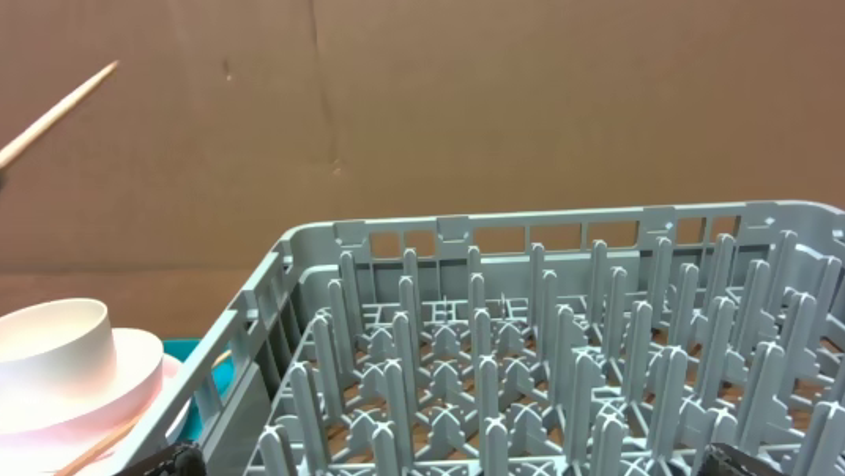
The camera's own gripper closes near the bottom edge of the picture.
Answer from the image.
- How far to go forward till I'm level with the dish rack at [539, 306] (meters)? Return JSON.
- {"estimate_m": 0.311}
- Determine the left-right offset of the dish rack from the fingertips. (in meters) Return JSON. Count right as positive.
- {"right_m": 0.073}
- Would a 0.1 metres advance of the TCP along its approach vector fall short of the white cup? Return JSON.
- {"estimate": true}
